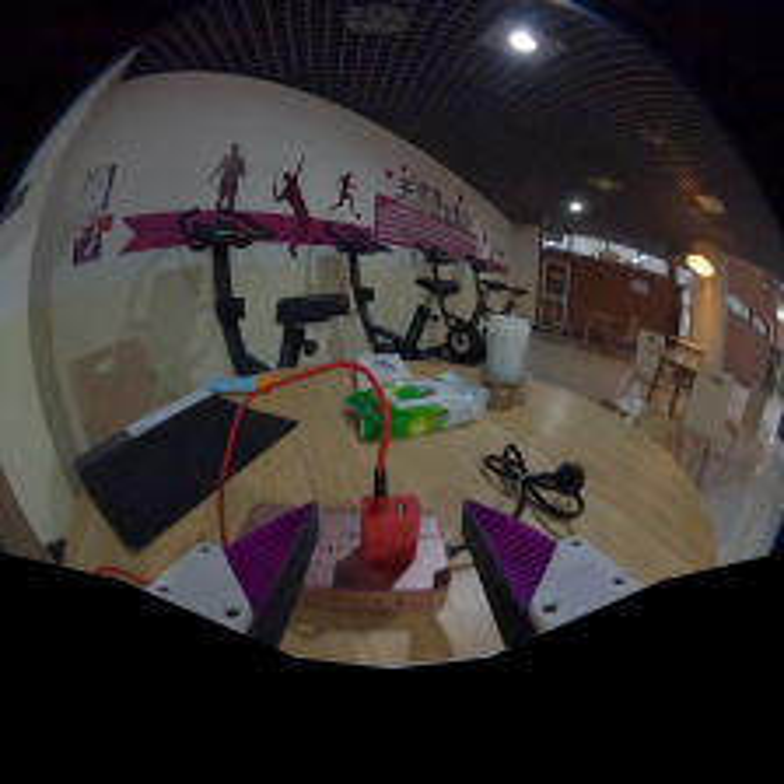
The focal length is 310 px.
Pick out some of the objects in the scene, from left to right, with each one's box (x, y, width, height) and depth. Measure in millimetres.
- black folder: [74, 392, 224, 158], 263 mm
- exercise bike: [178, 206, 172, 168], 1122 mm
- pink power strip: [242, 504, 210, 108], 175 mm
- exercise bike: [326, 224, 118, 136], 1939 mm
- green wet wipes pack: [343, 374, 147, 67], 429 mm
- red charger: [360, 497, 60, 70], 174 mm
- exercise bike: [416, 242, 70, 122], 3201 mm
- black power cord: [448, 444, 136, 116], 334 mm
- white paper cup: [486, 315, 46, 67], 525 mm
- wooden chair: [598, 399, 74, 45], 1296 mm
- wooden chair: [616, 315, 24, 35], 4838 mm
- wooden chair: [626, 329, 39, 63], 2208 mm

